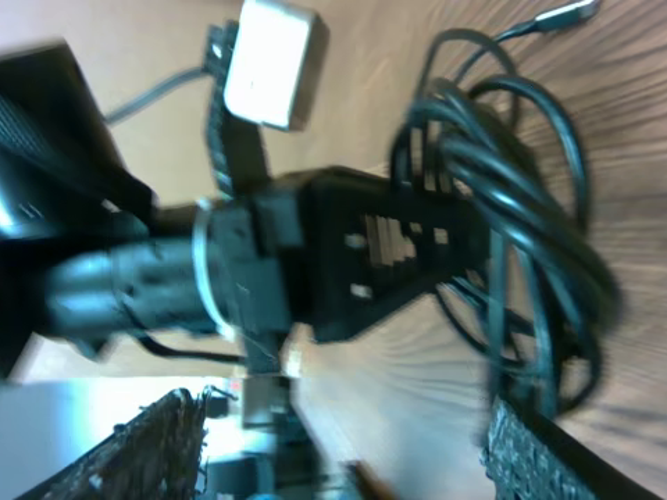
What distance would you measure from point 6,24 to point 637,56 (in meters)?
0.956

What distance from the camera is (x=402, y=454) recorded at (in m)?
0.438

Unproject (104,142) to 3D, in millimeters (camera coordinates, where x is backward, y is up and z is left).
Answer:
(-176, 42, 88)

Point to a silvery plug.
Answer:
[564,15]

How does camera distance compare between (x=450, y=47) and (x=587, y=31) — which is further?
(x=450, y=47)

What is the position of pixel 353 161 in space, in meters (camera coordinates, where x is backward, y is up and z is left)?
(-0.617, 0.121, -0.029)

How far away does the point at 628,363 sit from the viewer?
20.5 cm

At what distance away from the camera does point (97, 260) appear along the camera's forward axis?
185 mm

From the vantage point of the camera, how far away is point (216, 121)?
0.158 metres

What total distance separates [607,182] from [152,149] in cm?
82.1

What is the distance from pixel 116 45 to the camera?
33.01 inches

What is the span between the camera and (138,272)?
0.590ft

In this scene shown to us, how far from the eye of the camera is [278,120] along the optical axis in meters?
0.158

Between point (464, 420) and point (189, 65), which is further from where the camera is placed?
point (189, 65)

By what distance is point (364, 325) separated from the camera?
0.176 meters

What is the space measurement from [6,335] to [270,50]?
0.511 ft

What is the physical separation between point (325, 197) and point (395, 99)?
1.192ft

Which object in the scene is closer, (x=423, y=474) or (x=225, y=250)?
(x=225, y=250)
